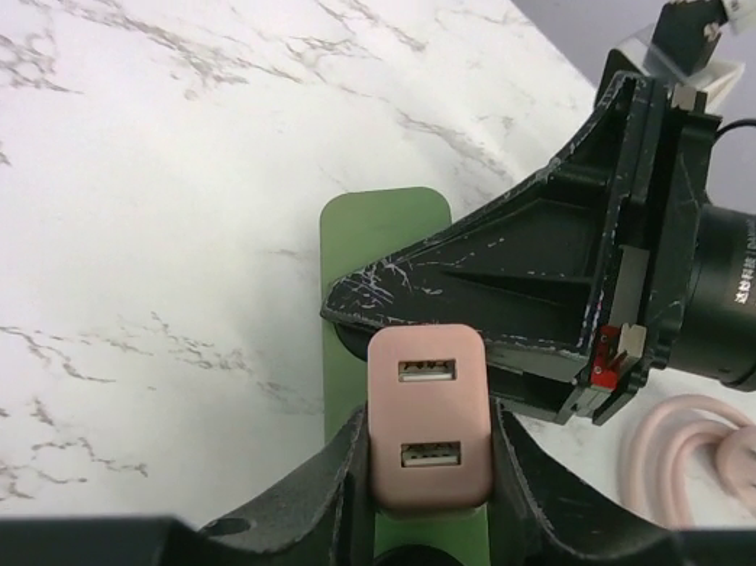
Q: If the camera fired its flash, would the pink plug catch more of that light than the green strip?
A: yes
Q: Suppose someone stood far beyond both objects, looking straight back toward the camera. Which would be farther from them, the pink plug or the green strip?
A: the pink plug
